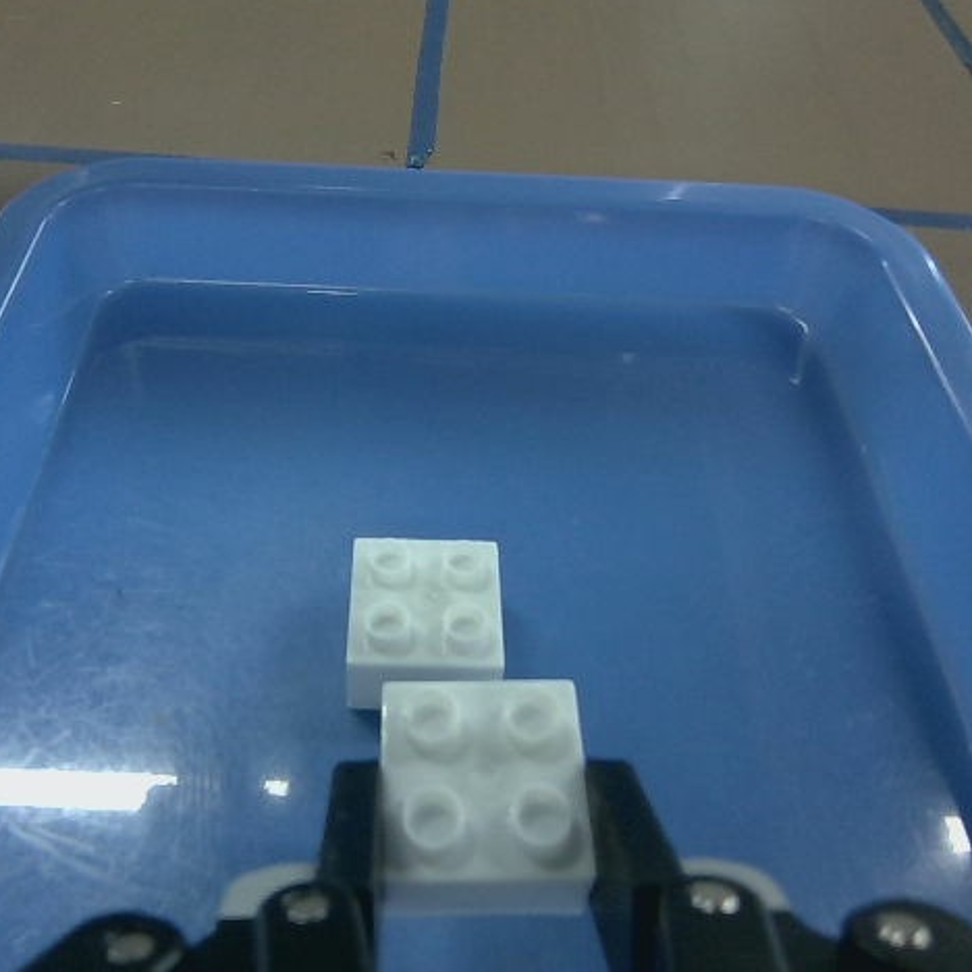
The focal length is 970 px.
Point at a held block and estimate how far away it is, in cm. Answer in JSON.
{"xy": [484, 792], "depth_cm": 14.7}
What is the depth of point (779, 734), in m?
0.208
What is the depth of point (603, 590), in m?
0.232
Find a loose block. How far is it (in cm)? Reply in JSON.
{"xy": [424, 617], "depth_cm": 20.0}
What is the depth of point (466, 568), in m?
0.206
